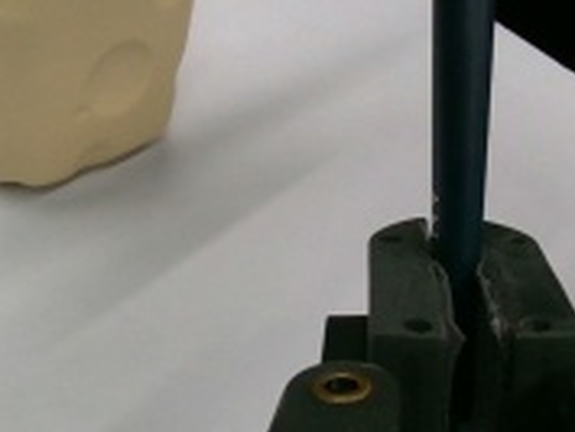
Question: Which is nearer to the camera, would you say: the cup at <27, 27> or the spot at <336, 63>?
1: the cup at <27, 27> 2: the spot at <336, 63>
Answer: 1

Question: Which is nearer to the camera, would you say: the dark blue handle at <462, 73> or the spot at <521, 147>?
1: the spot at <521, 147> 2: the dark blue handle at <462, 73>
Answer: 2

Question: Which is nearer to the camera, would you say: the spot at <37, 427> or the spot at <553, 254>?
1: the spot at <37, 427> 2: the spot at <553, 254>
Answer: 1

Question: Which is nearer to the camera, would you say: the spot at <271, 303> or the spot at <550, 394>?
1: the spot at <550, 394> 2: the spot at <271, 303>
Answer: 1

